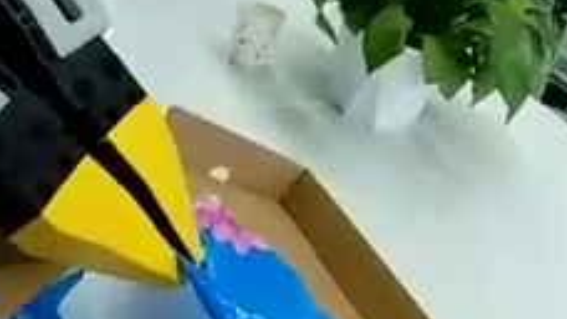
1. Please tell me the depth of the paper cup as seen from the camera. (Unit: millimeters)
About 721 mm
